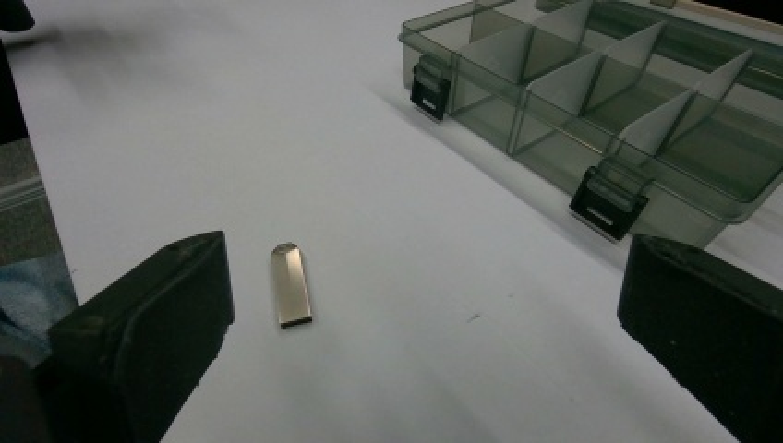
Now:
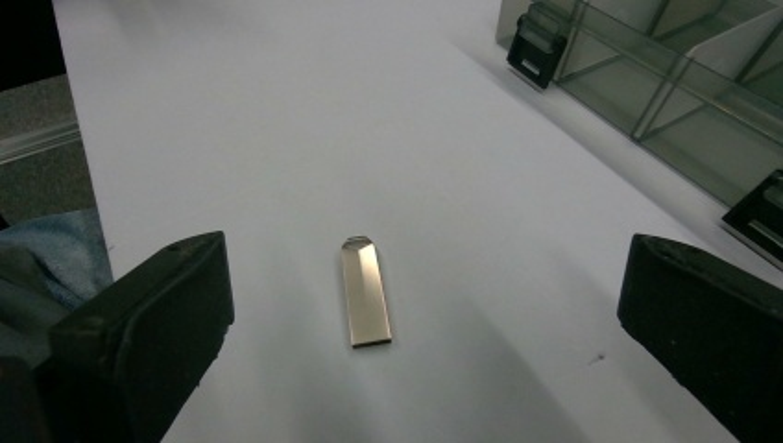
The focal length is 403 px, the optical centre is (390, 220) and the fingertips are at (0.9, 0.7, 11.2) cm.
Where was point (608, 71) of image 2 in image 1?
[491, 105]
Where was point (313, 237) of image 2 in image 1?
[248, 247]
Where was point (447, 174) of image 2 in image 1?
[361, 191]
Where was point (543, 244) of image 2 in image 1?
[436, 238]
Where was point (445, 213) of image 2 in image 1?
[358, 221]
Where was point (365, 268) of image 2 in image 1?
[291, 266]
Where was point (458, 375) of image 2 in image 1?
[366, 339]
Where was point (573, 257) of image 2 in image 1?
[458, 246]
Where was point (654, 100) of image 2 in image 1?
[514, 123]
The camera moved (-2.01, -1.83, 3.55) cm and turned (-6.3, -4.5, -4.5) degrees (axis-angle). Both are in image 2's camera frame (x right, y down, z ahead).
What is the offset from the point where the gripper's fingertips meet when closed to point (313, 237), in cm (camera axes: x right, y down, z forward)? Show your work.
In image 1: (248, 247)
Lens distortion: small
Without the rotation = (248, 247) rotated by (6.3, 4.5, 4.5) degrees = (283, 193)
Disparity in y = 193 - 237 = -44 px
Pixels from centre = 193 - 220 = -27 px
Depth = (focal length × move down - pixels from centre × move ahead) / disparity = (403 × (-1.83) - (-27) × 3.55) / (-44) = (-737.49 - (-95.85)) / (-44) = -641.64 / (-44) = 14.6 cm
Right of the camera = (x - centre x) × depth / focal length = (313 - 390) × 14.6 / 403 = -2.8 cm
Down from the camera = (y - centre y) × depth / focal length = (237 - 220) × 14.6 / 403 = 0.6 cm
Offset = (right, down, depth) - fingertips = (-2.8, 0.6, 14.6) - (0.9, 0.7, 11.2) = (-3.7, -0.1, 3.4) cm
Would closing now pinch that exact spot? no
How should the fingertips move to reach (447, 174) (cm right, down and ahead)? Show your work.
In image 1: (361, 191)
Lens distortion: small
Without the rotation = (361, 191) rotated by (6.3, 4.5, 4.5) degrees = (397, 145)
Disparity in x = 397 - 447 = -50 px
Pixels from centre = 397 - 390 = 7 px
Depth = (focal length × move right - pixels from centre × move ahead) / disparity = (403 × (-2.01) - 7 × 3.55) / (-50) = (-810.03 - 24.85) / (-50) = -834.88 / (-50) = 16.7 cm
Right of the camera = (x - centre x) × depth / focal length = (447 - 390) × 16.7 / 403 = 2.4 cm
Down from the camera = (y - centre y) × depth / focal length = (174 - 220) × 16.7 / 403 = -1.9 cm
Offset = (right, down, depth) - fingertips = (2.4, -1.9, 16.7) - (0.9, 0.7, 11.2) = (1.5, -2.6, 5.5) cm
Would closing now pinch that exact spot? no
